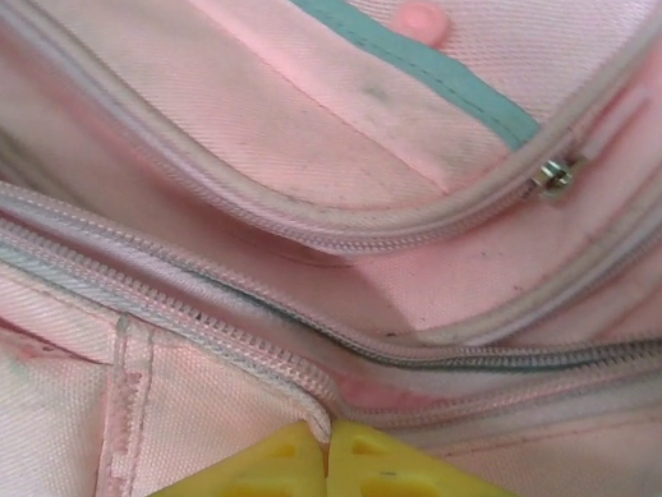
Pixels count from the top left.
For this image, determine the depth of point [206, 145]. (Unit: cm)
11.5 centimetres
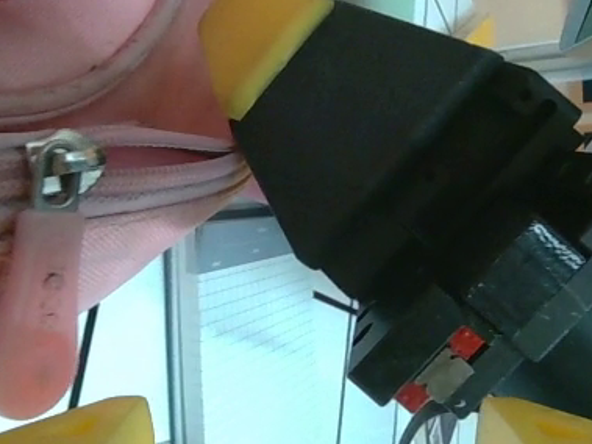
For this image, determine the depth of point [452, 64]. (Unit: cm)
12.2 centimetres
